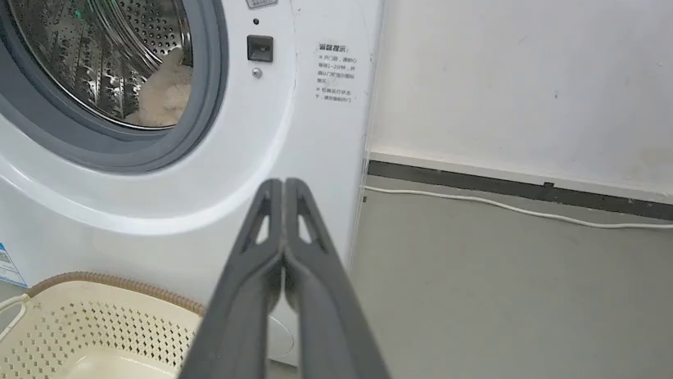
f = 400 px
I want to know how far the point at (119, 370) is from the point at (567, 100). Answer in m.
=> I'd say 0.926 metres.
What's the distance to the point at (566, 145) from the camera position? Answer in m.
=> Roughly 0.887 metres from the viewpoint.
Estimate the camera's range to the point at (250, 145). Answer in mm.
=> It's roughly 388 millimetres from the lens.
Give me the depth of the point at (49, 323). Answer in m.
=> 0.515 metres, roughly.
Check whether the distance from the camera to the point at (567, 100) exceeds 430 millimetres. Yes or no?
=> yes
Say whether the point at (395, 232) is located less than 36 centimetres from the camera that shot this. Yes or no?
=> no
